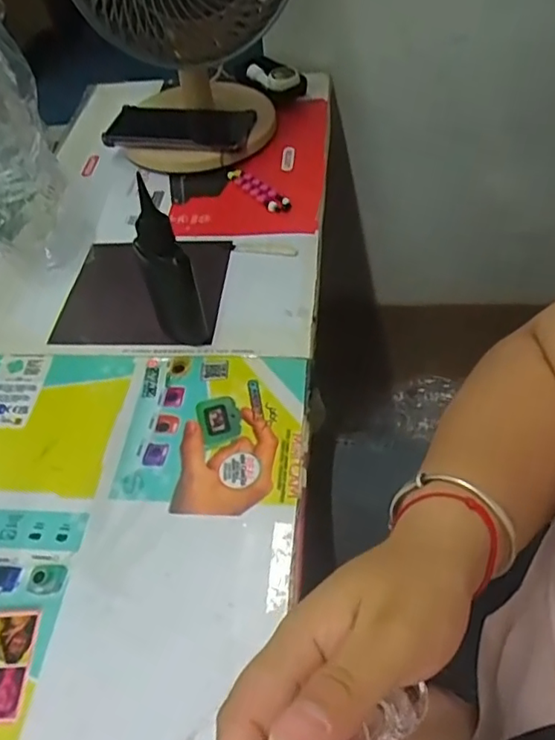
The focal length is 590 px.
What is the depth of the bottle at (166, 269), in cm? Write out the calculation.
Edge pixels: (137, 171), (195, 346)
Real size ~ 14.3 cm
Apparent size = sqrt((195 - 137)**2 + (346 - 171)**2) = 184 px
Depth = focal length * real size / apparent size = 590 * 14.3 / 184 = 45.9 cm
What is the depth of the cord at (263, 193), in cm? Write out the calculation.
Edge pixels: (228, 171), (287, 210)
Real size ~ 7.6 cm
Apparent size = sqrt((287 - 228)**2 + (210 - 171)**2) = 71 px
Depth = focal length * real size / apparent size = 590 * 7.6 / 71 = 63.2 cm
